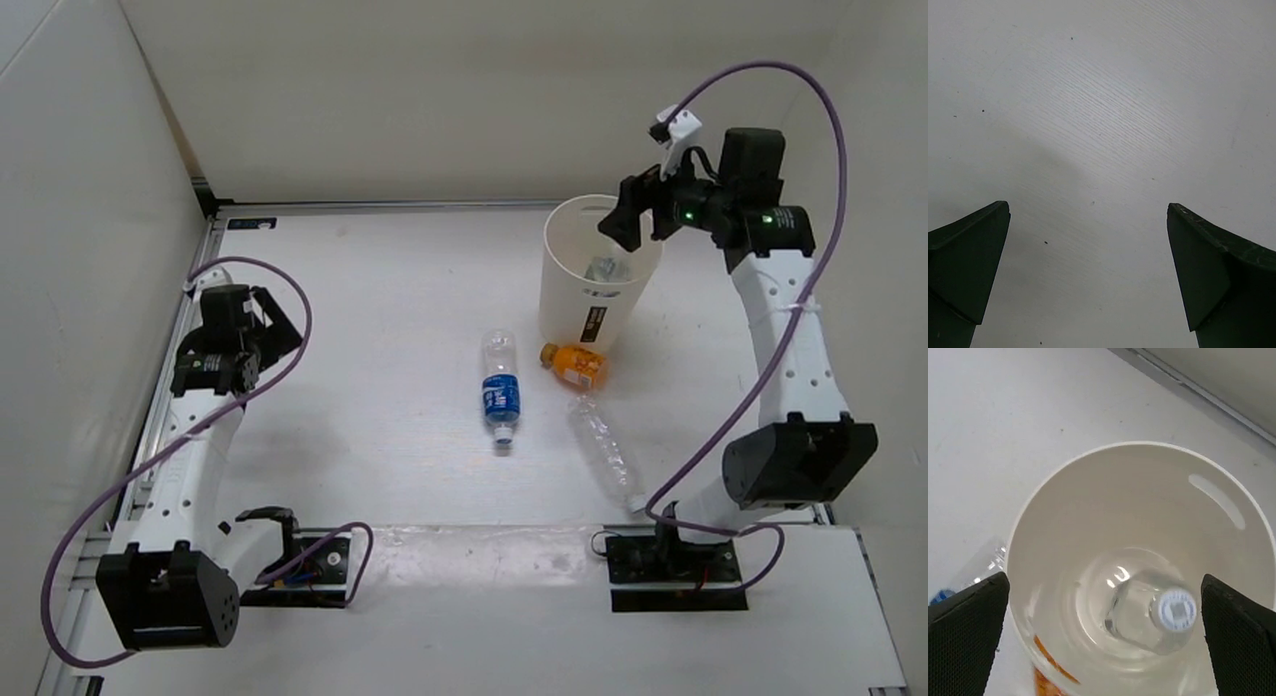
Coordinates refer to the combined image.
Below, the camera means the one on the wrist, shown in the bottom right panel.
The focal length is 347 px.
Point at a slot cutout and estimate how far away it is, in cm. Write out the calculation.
Location: (1217, 500)
Opposite edges: (1192, 473), (1245, 524)
Size in the image = √((1245 - 1192)² + (524 - 473)²) = 74 px
Actual size ≈ 6.4 cm
Depth = focal length × actual size / size in the image = 347 × 6.4 / 74 = 30.0 cm
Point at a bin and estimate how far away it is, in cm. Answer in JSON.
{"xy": [1065, 530], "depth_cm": 30.8}
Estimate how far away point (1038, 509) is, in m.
0.261
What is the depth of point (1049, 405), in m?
0.559
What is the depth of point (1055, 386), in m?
0.569
